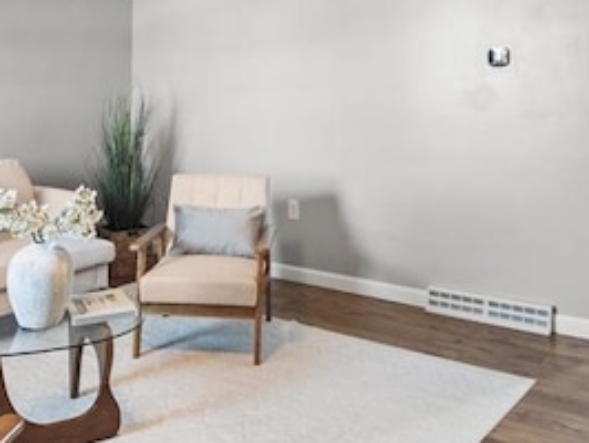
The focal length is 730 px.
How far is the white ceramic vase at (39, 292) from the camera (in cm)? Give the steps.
Opposite edges: (38, 243), (38, 331)
Actual span ≈ 33.7 cm
Span in pixels = 331 - 243 = 88 px
Depth = focal length × actual span / span in pixels = 730 × 33.7 / 88 = 279.6 cm
